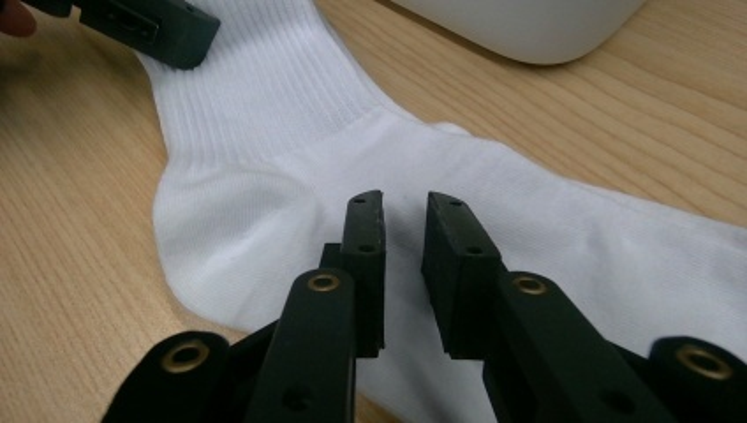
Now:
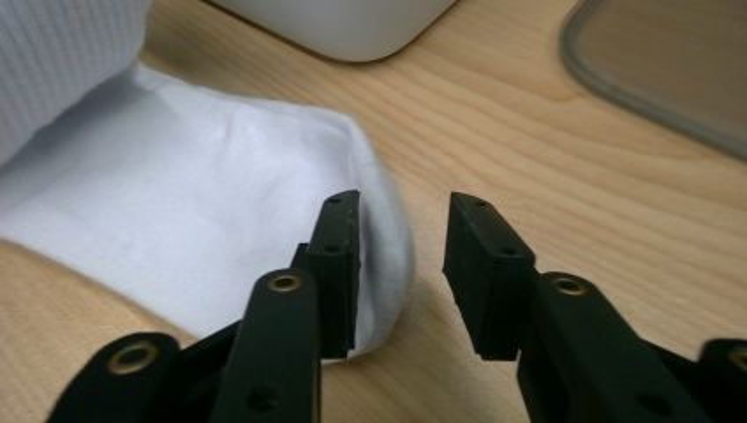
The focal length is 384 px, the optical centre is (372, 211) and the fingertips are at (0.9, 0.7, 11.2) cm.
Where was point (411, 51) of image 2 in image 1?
[595, 56]
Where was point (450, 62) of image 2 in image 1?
[644, 71]
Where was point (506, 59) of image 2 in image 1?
[713, 70]
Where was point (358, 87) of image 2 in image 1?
[537, 93]
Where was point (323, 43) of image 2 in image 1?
[495, 41]
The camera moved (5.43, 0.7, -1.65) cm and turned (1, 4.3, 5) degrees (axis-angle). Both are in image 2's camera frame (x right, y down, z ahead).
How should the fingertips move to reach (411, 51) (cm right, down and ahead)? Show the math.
Match in image 1: (595, 56)
Lens distortion: small
With the camera's turn undone = (595, 56) rotated by (-1, -4.3, -5) degrees = (543, 53)
Parallax in x = 543 − 411 = 132 px
Pixels from centre = 543 − 372 = 171 px
Depth = (focal length × move right − pixels from centre × move ahead) ÷ parallax = (384 × 5.43 − 171 × (-1.65)) ÷ 132 = (2085.12 − (-282.15)) ÷ 132 = 2367.27 ÷ 132 = 17.9 cm
Right of the camera = (x − centre x) × depth ÷ focal length = (411 − 372) × 17.9 ÷ 384 = 1.8 cm
Down from the camera = (y − centre y) × depth ÷ focal length = (51 − 211) × 17.9 ÷ 384 = -7.5 cm
From the fingertips = (right, down, depth) − fingertips = (1.8, -7.5, 17.9) − (0.9, 0.7, 11.2) = (0.9, -8.2, 6.7) cm
If I closed now, would that point be between the fingertips? no
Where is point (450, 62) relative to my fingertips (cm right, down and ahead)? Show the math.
Match in image 1: (644, 71)
Lens distortion: small
With the camera's turn undone = (644, 71) rotated by (-1, -4.3, -5) degrees = (589, 64)
Parallax in x = 589 − 450 = 139 px
Pixels from centre = 589 − 372 = 217 px
Depth = (focal length × move right − pixels from centre × move ahead) ÷ parallax = (384 × 5.43 − 217 × (-1.65)) ÷ 139 = (2085.12 − (-358.05)) ÷ 139 = 2443.17 ÷ 139 = 17.6 cm
Right of the camera = (x − centre x) × depth ÷ focal length = (450 − 372) × 17.6 ÷ 384 = 3.6 cm
Down from the camera = (y − centre y) × depth ÷ focal length = (62 − 211) × 17.6 ÷ 384 = -6.8 cm
From the fingertips = (right, down, depth) − fingertips = (3.6, -6.8, 17.6) − (0.9, 0.7, 11.2) = (2.7, -7.5, 6.4) cm
If I closed now, would that point be between the fingertips? no
